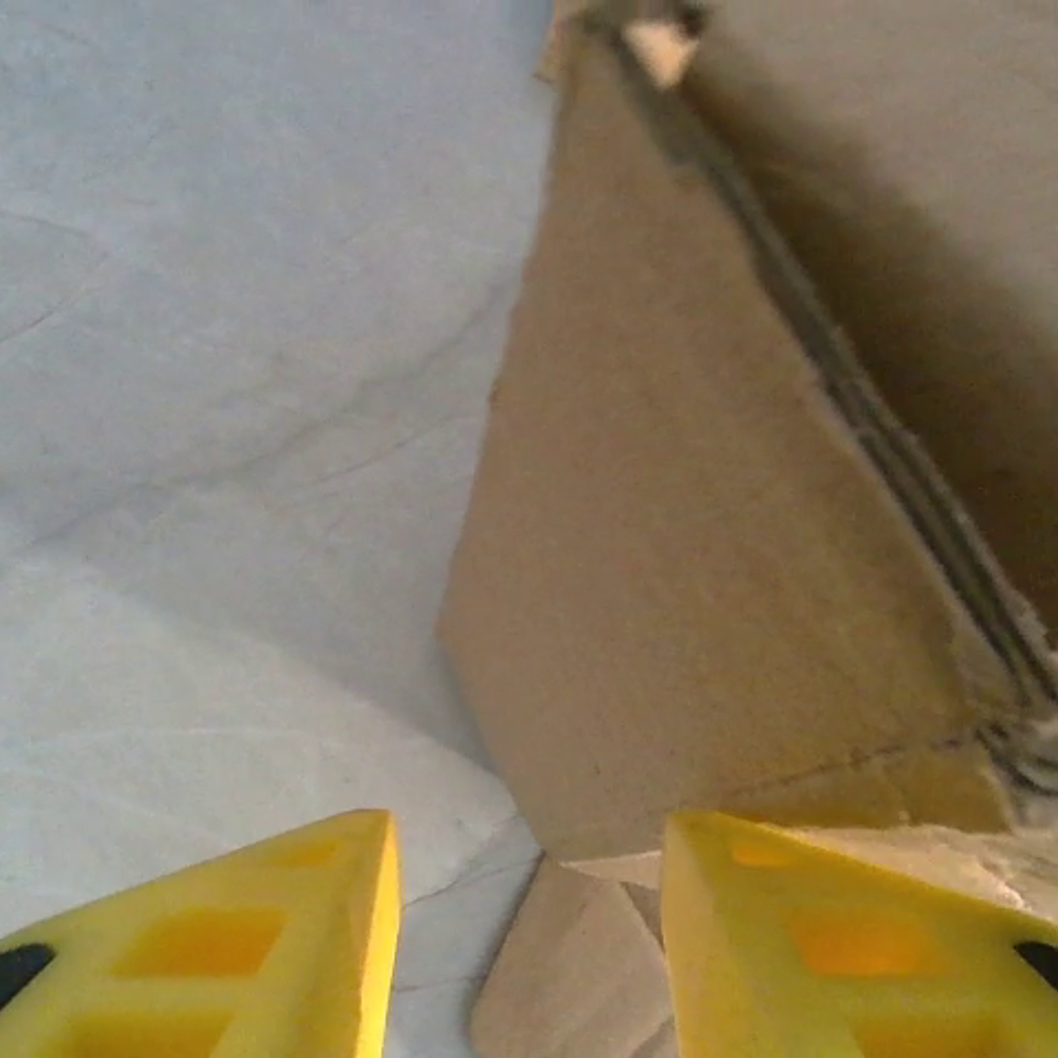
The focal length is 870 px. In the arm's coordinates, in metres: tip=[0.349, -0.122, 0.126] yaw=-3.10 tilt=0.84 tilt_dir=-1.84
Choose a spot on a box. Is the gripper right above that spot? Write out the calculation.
Box: pixel (818, 474)
Where the gripper would land: (373, 844)
Offset right in the picture ≈ 0.004 m
Offset up in the picture ≈ 0.026 m
Picture right, in the arm's axes = (cos(yaw), sin(yaw)) = (cos(-3.10), sin(-3.10)) = (-0.999, -0.042)
Picture up, in the arm's axes = (-sin(yaw), cos(yaw)) = (0.042, -0.999)
Move = offset right × picture right + offset up × picture up = 0.004 × (-0.999, -0.042) + 0.026 × (0.042, -0.999) = (-0.003, -0.026) m
Goal = tip + move = (0.349, -0.122) + (-0.003, -0.026) = (0.346, -0.148) m
Length of the move = √((-0.003)² + (-0.026)²) = 0.026 m
Lined up (within 0.02 m)? 0.026 ≥ 0.02, so no
